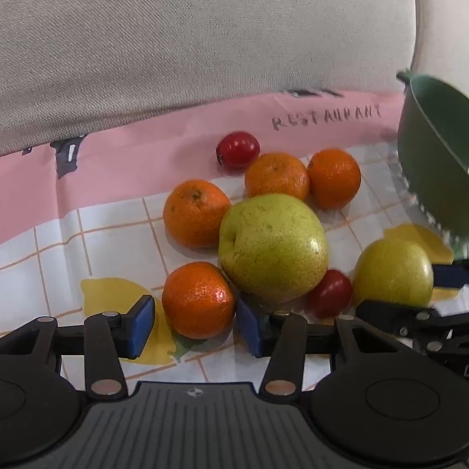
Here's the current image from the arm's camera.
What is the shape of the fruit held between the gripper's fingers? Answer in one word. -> Round
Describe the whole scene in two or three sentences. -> A black gripper reaches over a cluster of orange, yellow-green and dark red fruits on a white cloth with a grid pattern and a pink border. A green container stands at the right edge, next to part of another black device. Grey fabric fills the background.
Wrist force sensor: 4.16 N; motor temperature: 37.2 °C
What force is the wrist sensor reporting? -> The wrist force sensor reports 4.16 N.
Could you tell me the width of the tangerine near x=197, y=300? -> Approx. 37 millimetres
